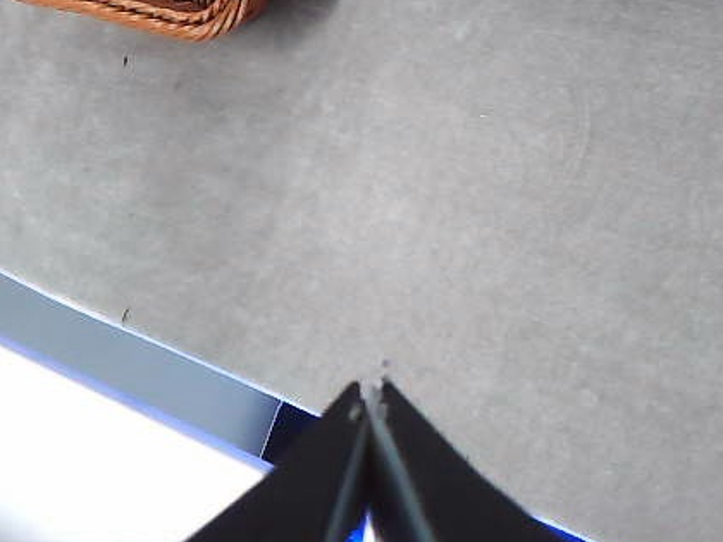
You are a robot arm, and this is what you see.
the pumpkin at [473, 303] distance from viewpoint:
No pumpkin in this image
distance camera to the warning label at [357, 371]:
Can't see any warning label
depth to point [479, 288]:
38 centimetres
the grey counter at [494, 221] camera range:
38 centimetres
